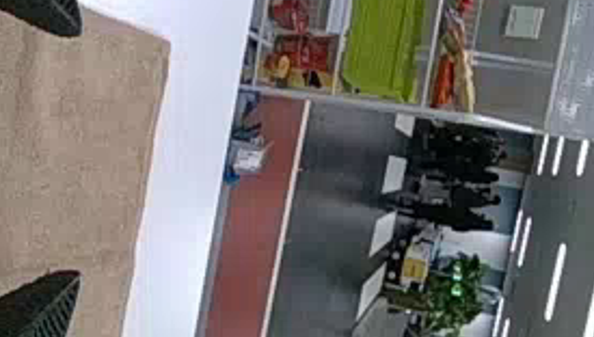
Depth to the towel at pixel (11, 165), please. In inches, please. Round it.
12 inches
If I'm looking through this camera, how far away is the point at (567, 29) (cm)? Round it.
147 centimeters
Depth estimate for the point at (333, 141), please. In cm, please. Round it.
399 centimeters
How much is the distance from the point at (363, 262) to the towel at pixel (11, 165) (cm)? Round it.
631 centimeters
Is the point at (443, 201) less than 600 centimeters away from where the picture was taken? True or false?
False
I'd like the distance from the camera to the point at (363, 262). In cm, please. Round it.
639 centimeters
